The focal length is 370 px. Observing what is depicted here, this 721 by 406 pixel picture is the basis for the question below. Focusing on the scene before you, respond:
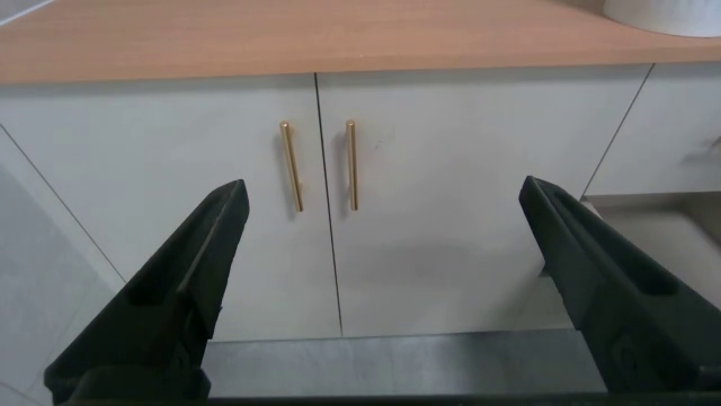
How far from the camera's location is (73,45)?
0.40 meters

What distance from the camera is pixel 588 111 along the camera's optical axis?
43.8cm

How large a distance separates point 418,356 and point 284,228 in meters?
0.53

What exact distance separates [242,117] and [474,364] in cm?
78.2

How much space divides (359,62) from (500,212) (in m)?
0.32

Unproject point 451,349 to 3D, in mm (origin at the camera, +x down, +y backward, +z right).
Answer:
(350, -905, 227)

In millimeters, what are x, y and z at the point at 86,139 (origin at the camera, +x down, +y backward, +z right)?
(-84, -453, -339)

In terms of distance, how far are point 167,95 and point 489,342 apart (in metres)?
0.88

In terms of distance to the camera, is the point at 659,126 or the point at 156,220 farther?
the point at 156,220

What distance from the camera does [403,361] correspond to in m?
0.88

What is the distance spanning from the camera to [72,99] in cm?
41.6

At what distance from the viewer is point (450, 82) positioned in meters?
0.41

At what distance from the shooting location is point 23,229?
49.7cm

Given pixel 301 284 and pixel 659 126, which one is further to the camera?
pixel 301 284

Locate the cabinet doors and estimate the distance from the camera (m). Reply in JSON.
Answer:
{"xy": [327, 193], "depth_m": 0.517}

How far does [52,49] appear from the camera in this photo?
0.39 meters

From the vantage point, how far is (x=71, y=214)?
1.748ft
